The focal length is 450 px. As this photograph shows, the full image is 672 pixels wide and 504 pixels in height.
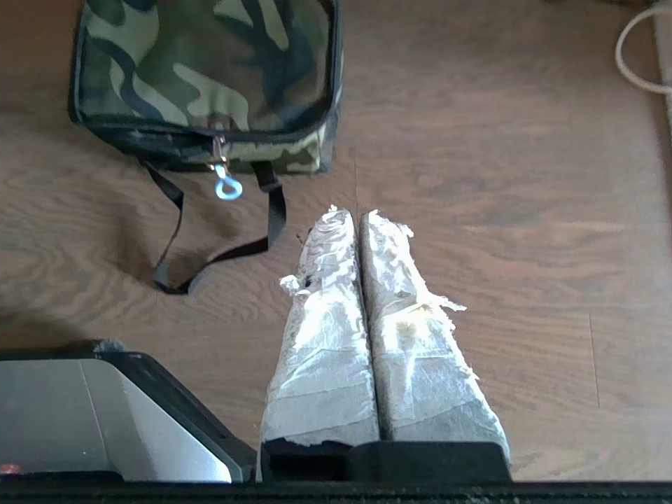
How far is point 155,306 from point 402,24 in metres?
0.588

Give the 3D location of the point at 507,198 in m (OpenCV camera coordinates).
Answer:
(0.252, -0.079, 0.677)

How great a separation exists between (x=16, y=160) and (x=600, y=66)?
93.7 centimetres

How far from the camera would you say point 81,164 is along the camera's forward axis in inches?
27.75

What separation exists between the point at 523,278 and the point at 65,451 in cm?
59.8

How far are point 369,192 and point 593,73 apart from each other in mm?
390

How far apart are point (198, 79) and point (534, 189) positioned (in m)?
0.494

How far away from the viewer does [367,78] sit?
713 mm

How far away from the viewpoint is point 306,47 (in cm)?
53.9

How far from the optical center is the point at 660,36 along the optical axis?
0.703 meters

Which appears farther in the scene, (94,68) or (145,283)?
(145,283)

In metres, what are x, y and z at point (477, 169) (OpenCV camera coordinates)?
(0.212, -0.124, 0.686)

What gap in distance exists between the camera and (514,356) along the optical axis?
2.115ft

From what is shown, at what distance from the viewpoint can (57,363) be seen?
15.79 inches

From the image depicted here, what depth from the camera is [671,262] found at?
659 millimetres

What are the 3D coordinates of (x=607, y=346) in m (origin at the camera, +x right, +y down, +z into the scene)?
(0.381, 0.132, 0.644)

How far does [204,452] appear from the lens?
0.403m

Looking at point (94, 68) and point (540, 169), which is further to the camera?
point (540, 169)

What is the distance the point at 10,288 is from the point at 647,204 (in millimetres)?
972

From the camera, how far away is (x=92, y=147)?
708mm

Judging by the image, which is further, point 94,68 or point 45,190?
point 45,190
